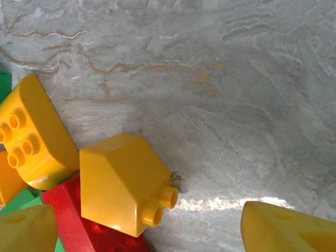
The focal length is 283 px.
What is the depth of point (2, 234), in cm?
7.0
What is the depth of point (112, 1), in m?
0.134
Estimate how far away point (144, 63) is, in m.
0.132
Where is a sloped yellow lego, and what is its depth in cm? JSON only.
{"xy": [120, 183], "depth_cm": 10.9}
